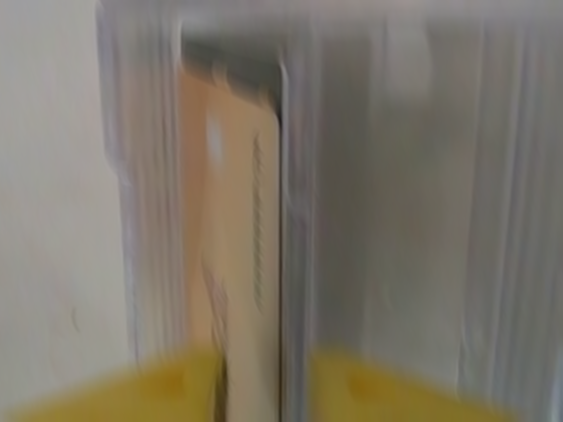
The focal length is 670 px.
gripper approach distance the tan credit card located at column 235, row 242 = 0.025 metres
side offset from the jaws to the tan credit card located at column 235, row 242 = 0.005 metres left
